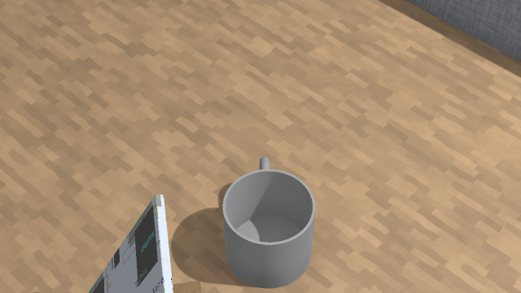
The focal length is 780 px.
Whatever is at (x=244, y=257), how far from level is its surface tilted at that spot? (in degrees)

90

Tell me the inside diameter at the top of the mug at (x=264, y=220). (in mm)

86

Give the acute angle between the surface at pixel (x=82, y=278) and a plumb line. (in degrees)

90

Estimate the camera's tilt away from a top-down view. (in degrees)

40

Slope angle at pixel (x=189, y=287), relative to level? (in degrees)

0

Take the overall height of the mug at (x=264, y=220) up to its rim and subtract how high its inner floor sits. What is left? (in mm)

80

